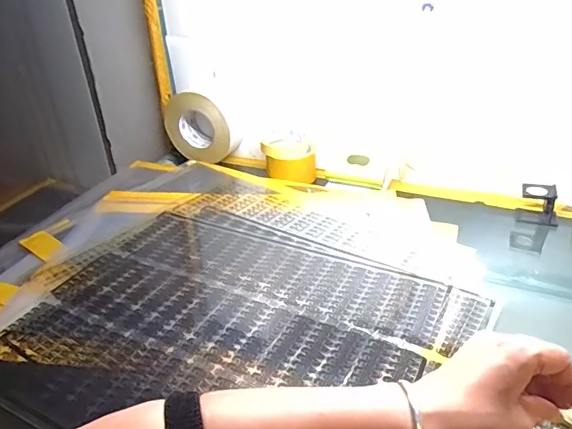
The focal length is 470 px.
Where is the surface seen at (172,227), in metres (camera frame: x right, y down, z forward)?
(-0.172, 0.020, 0.706)

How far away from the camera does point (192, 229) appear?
27.45 inches

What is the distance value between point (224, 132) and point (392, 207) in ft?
1.14

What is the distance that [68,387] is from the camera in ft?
1.53

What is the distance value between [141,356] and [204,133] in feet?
1.74

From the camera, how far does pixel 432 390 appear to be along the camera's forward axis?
30.6 centimetres

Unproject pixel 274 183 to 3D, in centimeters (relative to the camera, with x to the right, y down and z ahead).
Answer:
(-2.1, -5.4, 82.0)

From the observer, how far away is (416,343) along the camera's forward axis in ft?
1.59

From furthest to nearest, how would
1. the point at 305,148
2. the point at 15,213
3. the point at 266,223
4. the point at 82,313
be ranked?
the point at 15,213
the point at 305,148
the point at 266,223
the point at 82,313

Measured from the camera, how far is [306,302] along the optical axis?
1.802 feet

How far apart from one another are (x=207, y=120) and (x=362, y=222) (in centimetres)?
37.2

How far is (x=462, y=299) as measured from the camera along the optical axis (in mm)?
535

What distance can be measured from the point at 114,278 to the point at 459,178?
0.78m

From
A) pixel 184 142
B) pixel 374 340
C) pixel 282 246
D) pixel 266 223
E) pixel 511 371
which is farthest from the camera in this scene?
pixel 184 142

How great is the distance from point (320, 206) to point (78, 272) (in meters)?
0.36

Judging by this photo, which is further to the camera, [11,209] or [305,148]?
[11,209]

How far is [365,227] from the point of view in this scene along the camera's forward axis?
680mm

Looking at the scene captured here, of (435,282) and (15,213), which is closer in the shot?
(435,282)

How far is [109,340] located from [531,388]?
0.41 metres

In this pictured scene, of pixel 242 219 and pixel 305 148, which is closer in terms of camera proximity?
pixel 242 219

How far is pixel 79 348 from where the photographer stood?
510 mm

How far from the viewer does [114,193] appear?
82.2 centimetres

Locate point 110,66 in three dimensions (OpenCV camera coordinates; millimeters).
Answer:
(-388, -328, 1038)
